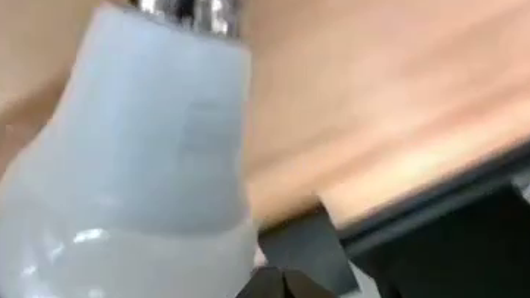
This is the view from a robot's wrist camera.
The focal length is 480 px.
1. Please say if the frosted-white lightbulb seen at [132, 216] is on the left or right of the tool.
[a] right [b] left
b
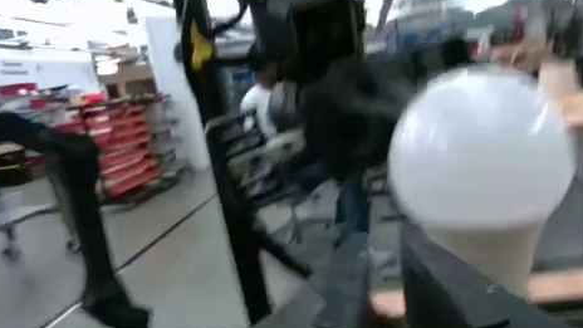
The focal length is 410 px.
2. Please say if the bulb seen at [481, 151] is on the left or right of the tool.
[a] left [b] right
b
